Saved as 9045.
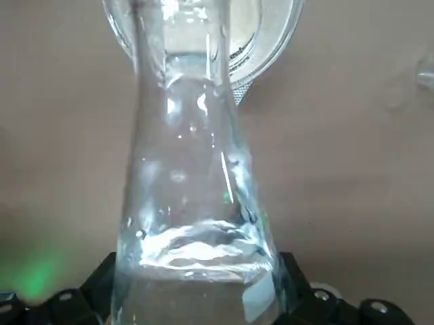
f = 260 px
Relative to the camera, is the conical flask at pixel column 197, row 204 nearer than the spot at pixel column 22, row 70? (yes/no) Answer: yes
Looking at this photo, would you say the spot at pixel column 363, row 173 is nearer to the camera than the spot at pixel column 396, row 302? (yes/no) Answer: yes
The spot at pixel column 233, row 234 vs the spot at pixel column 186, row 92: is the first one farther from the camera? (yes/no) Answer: no
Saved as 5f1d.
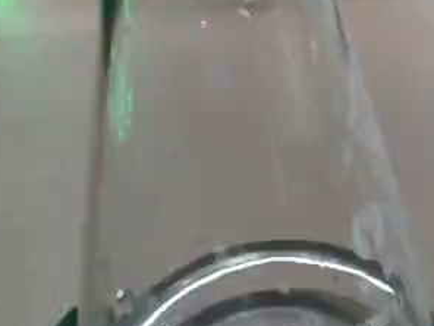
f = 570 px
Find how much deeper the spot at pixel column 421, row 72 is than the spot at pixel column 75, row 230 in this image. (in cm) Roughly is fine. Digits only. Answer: 10
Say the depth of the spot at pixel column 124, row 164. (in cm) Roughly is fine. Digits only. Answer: 25
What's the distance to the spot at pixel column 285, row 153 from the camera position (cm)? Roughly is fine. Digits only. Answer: 25
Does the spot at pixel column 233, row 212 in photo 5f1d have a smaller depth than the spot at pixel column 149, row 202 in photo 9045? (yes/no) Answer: yes
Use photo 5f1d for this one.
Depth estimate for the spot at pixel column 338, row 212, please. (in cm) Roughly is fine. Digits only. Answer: 22
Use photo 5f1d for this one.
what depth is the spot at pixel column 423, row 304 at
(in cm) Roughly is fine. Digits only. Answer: 16
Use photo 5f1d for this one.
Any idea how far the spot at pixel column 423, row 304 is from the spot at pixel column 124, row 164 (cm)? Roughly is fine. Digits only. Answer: 14
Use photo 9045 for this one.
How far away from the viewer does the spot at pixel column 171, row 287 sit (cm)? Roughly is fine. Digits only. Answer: 16
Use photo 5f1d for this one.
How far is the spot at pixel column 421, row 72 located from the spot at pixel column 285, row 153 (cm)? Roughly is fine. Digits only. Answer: 13
